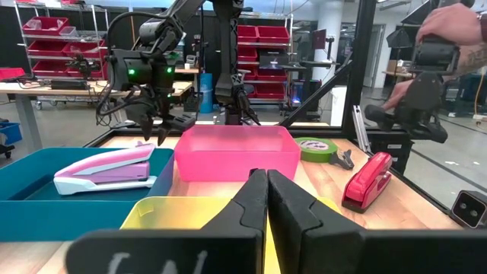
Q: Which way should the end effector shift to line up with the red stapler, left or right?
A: I'm going with right.
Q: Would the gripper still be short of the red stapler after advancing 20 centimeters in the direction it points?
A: yes
